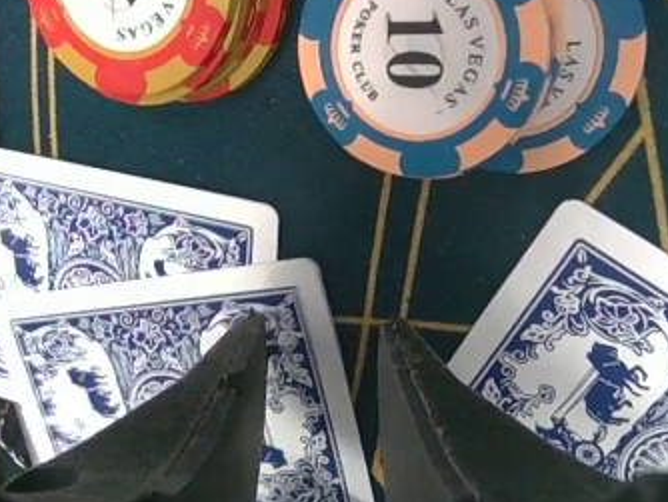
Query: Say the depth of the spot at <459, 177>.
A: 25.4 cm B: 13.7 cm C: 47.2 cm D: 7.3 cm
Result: B
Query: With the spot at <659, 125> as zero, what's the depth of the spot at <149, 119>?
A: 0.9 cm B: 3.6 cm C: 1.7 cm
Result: B
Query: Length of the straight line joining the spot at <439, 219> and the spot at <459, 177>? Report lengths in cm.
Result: 0.9 cm
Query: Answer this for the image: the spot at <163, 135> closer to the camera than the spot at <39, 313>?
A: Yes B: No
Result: A
